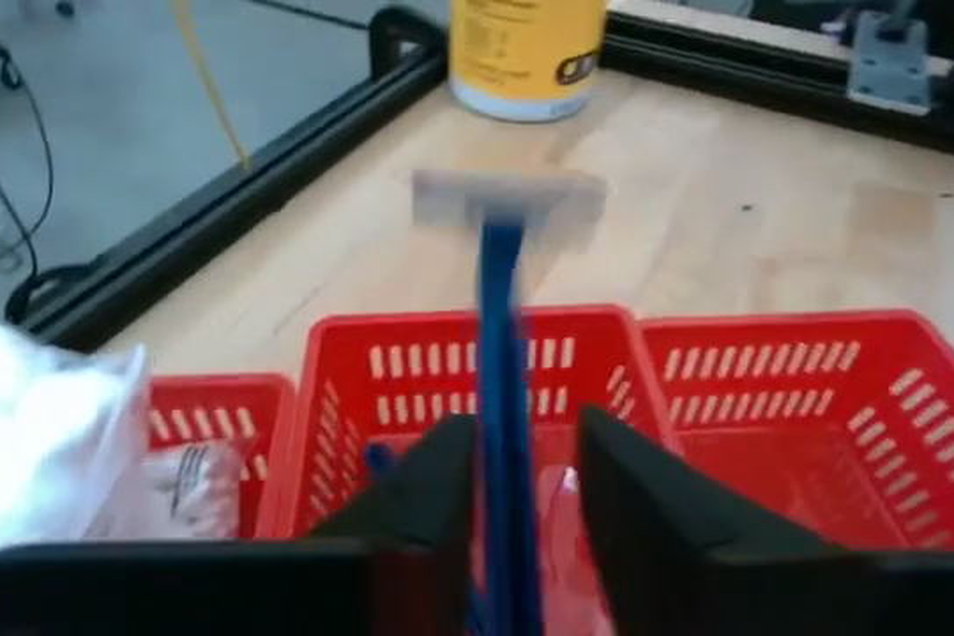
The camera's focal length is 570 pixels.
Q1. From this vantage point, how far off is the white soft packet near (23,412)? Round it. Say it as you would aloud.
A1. fourteen centimetres

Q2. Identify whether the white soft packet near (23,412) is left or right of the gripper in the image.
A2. left

